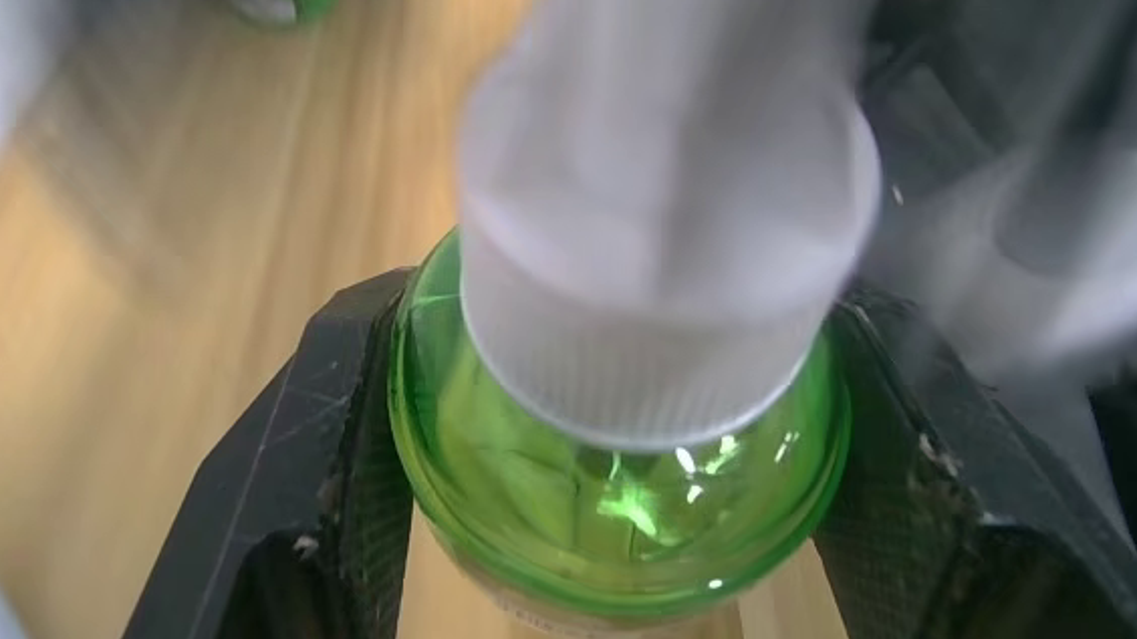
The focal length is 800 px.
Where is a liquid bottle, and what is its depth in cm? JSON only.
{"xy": [619, 406], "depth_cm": 6.1}
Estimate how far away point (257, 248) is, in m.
0.243
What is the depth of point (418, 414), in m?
0.071
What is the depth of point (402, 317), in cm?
7.6
